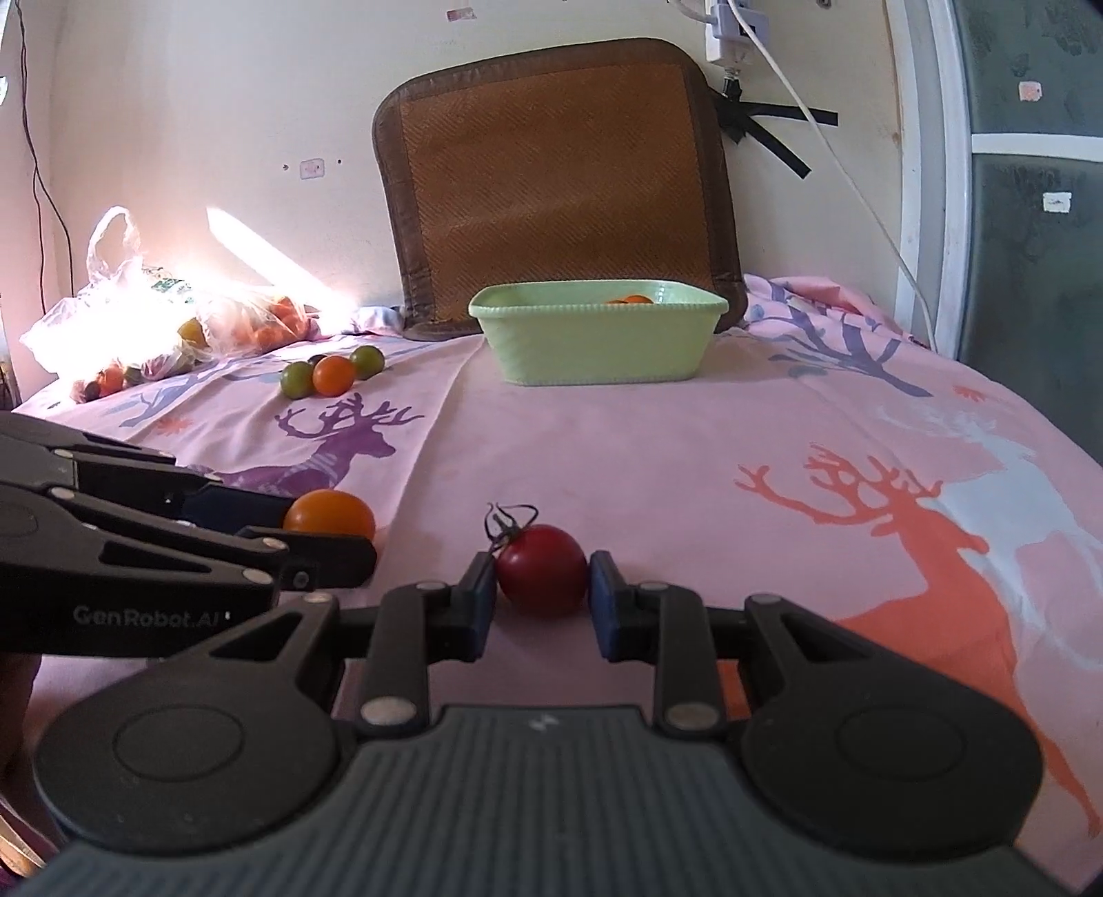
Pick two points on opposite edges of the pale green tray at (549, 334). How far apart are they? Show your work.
Actual size ≈ 14.7 cm
Edge pixels: (485, 334), (713, 330)
Apparent size = √((713 − 485)² + (334 − 330)²) = 228 px
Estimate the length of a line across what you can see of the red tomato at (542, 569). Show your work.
Actual size ≈ 2.4 cm
Edge pixels: (542, 524), (542, 616)
Apparent size = 616 − 524 = 92 px
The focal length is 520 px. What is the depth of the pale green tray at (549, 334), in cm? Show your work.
Distance from the camera = focal length × actual size ÷ apparent size = 520 × 14.7 ÷ 228 = 33.5 cm
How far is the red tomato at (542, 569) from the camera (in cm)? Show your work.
Distance from the camera = focal length × actual size ÷ apparent size = 520 × 2.4 ÷ 92 = 13.6 cm
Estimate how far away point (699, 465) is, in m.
0.228
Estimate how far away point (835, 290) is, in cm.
51.7
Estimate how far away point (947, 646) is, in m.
0.118
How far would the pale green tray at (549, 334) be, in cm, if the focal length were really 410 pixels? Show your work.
Distance from the camera = focal length × actual size ÷ apparent size = 410 × 14.7 ÷ 228 = 26.4 cm
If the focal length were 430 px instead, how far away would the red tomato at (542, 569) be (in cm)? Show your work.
Distance from the camera = focal length × actual size ÷ apparent size = 430 × 2.4 ÷ 92 = 11.2 cm
